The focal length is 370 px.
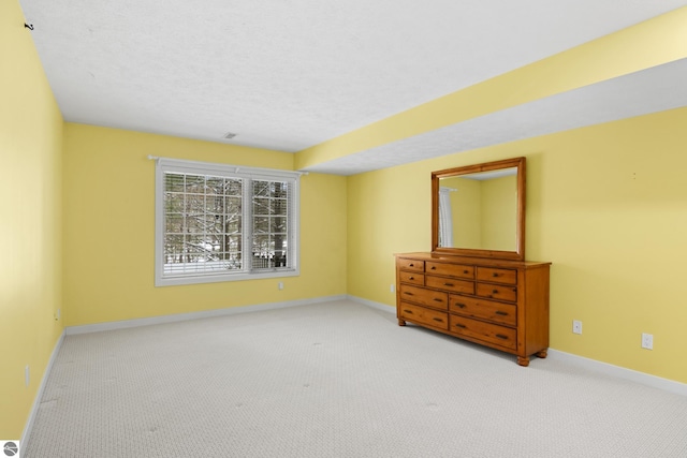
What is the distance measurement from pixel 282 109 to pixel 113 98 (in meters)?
1.59

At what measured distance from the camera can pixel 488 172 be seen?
13.5ft

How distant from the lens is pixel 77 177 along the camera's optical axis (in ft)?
14.1

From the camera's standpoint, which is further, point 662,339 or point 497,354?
point 497,354

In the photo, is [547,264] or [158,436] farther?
[547,264]

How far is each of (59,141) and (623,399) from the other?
5.71m

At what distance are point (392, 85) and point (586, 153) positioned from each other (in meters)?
1.90

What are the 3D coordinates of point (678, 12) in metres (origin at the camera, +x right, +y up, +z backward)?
(1.86, 1.20, -2.04)

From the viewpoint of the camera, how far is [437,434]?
223cm

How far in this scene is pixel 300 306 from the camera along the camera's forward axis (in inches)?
233

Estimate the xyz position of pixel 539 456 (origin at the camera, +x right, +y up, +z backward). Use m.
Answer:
(1.07, -1.24, -2.01)

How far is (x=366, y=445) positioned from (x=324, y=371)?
115cm

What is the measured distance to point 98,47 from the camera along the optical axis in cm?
254

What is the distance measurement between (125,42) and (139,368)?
104 inches

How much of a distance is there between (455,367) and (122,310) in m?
3.97

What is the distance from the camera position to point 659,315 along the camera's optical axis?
2924mm

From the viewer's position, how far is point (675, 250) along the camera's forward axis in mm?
2850

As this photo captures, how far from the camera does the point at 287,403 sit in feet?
8.61

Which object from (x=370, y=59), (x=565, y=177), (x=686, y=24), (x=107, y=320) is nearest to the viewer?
(x=686, y=24)

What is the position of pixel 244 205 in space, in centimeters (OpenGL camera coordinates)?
(-148, 35, -549)

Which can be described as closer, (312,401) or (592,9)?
(592,9)

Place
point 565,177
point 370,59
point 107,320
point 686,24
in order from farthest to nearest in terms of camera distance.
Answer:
point 107,320
point 565,177
point 370,59
point 686,24

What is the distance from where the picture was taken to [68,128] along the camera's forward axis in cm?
427
